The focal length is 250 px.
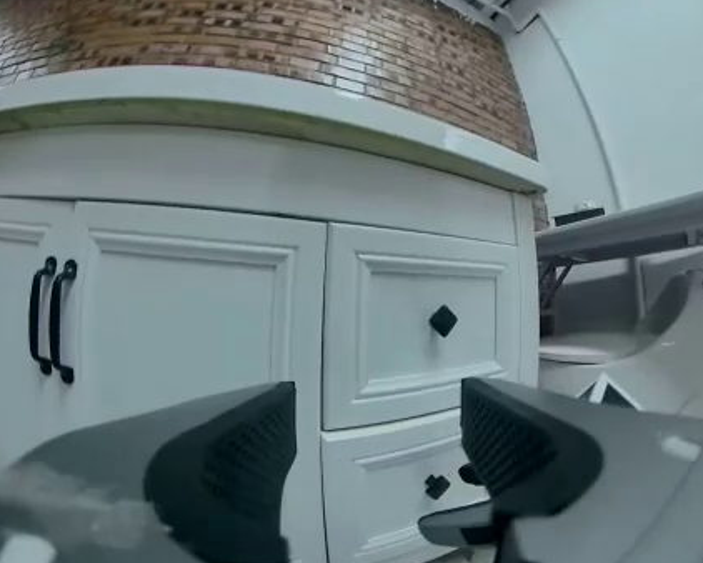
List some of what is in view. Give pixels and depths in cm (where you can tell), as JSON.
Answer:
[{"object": "cabinet doors", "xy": [184, 322], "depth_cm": 22.5}, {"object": "brick wall", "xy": [250, 24]}, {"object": "countertop", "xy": [234, 104], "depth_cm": 20.5}]

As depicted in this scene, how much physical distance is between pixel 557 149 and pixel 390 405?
1435 millimetres

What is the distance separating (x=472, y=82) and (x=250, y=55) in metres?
1.057

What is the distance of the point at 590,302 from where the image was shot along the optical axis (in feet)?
2.532

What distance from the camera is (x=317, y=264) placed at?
0.849ft

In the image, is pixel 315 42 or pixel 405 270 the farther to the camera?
pixel 315 42

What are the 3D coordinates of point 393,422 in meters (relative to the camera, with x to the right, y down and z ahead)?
(0.046, 0.163, 0.271)

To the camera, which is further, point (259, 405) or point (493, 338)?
point (493, 338)

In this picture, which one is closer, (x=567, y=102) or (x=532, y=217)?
(x=532, y=217)

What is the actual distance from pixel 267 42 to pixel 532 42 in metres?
1.540

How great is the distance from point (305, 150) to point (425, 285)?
0.212m

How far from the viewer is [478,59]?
3.244ft

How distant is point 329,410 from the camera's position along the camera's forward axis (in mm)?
254

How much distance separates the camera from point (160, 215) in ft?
0.715

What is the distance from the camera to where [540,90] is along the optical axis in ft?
3.075

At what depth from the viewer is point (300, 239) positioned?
0.255 m

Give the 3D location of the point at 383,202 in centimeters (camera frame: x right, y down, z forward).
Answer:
(3.8, -9.3, 28.3)

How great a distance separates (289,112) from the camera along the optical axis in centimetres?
22.1
